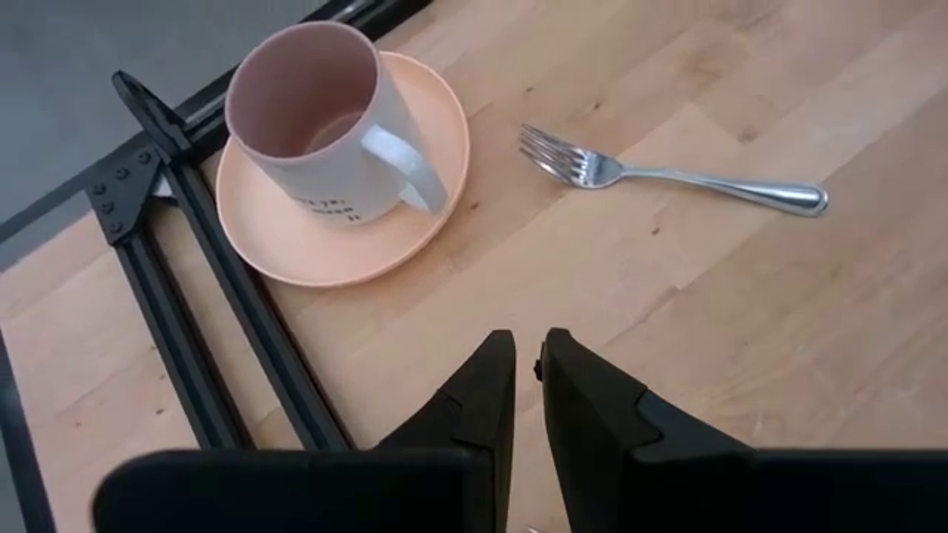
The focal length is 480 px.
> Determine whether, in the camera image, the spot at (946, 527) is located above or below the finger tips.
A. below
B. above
A.
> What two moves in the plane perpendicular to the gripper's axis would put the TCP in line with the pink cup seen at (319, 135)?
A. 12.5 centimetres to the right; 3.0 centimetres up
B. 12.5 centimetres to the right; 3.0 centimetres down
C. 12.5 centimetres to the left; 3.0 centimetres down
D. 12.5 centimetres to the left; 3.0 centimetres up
D.
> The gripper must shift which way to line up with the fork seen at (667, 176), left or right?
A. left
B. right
B.
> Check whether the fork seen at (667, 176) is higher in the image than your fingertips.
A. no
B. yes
B.
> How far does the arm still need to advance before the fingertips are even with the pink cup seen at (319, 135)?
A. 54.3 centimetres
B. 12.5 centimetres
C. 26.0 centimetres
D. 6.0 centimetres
C.
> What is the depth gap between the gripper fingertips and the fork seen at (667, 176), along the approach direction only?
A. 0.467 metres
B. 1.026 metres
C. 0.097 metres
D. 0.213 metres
D.
